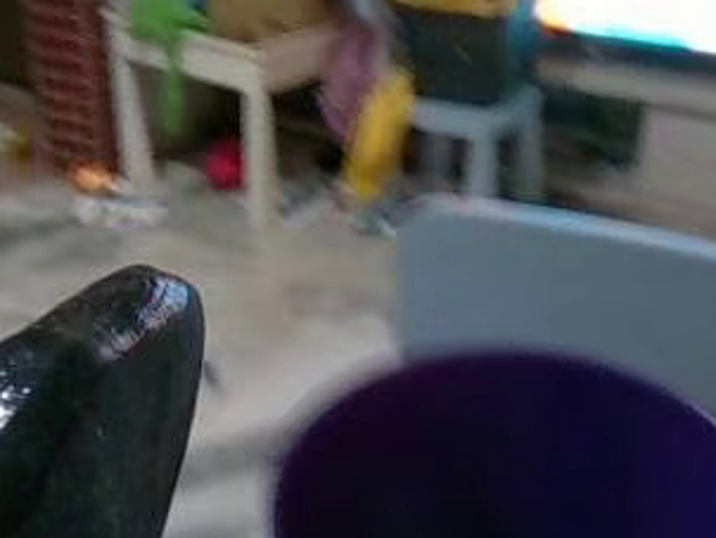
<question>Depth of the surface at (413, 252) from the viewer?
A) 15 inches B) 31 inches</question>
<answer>B) 31 inches</answer>
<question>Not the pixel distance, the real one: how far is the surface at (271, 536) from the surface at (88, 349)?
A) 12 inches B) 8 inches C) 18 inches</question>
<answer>C) 18 inches</answer>
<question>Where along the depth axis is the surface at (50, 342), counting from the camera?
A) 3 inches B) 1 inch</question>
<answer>A) 3 inches</answer>
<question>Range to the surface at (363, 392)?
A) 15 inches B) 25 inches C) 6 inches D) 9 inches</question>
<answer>B) 25 inches</answer>
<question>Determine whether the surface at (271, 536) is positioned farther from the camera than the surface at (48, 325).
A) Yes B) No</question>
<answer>A) Yes</answer>
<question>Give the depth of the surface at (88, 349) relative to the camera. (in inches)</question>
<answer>3 inches.</answer>
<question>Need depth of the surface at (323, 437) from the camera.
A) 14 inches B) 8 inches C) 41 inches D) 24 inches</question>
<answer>D) 24 inches</answer>
